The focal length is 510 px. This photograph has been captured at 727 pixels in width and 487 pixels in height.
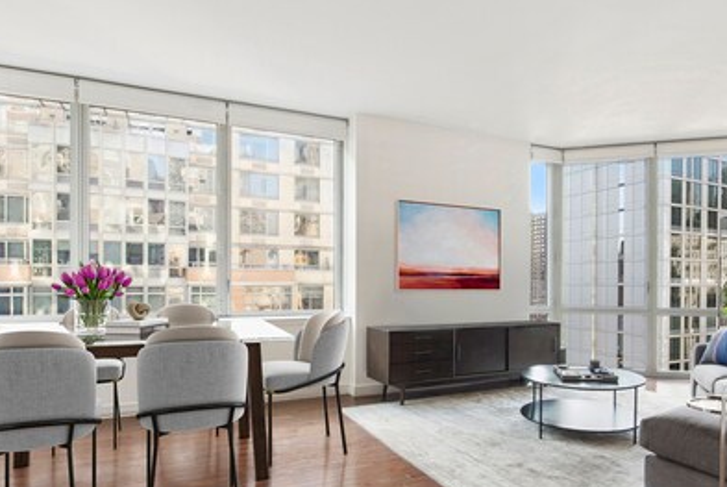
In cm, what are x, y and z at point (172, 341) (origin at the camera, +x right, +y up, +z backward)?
(-85, -45, -236)

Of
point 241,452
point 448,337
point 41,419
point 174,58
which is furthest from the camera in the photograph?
point 448,337

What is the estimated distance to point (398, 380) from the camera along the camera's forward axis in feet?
14.8

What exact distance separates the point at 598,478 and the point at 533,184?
13.1ft

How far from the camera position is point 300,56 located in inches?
152

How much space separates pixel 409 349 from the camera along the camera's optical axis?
15.0ft

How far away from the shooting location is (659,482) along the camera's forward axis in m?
2.33

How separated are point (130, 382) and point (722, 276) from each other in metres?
6.02

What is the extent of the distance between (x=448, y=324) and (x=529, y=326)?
918mm

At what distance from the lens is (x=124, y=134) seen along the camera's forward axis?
4.62m

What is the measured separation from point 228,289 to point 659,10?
3.91m

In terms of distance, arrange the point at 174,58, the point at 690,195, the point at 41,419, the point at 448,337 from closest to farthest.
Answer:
the point at 41,419 < the point at 174,58 < the point at 448,337 < the point at 690,195

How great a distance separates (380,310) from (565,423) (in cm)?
211

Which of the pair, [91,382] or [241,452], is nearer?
[91,382]

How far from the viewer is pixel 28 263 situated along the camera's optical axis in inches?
169

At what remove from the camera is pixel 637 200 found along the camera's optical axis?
5.78 metres

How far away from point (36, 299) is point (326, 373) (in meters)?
2.61

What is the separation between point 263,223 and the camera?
16.4 ft

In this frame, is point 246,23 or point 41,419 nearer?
point 41,419

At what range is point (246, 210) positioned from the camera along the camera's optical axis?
195 inches

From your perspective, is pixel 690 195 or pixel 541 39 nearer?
pixel 541 39

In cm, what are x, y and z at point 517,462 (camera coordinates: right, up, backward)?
(95, -135, -300)

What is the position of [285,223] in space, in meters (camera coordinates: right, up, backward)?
(-0.73, 0.18, -5.09)
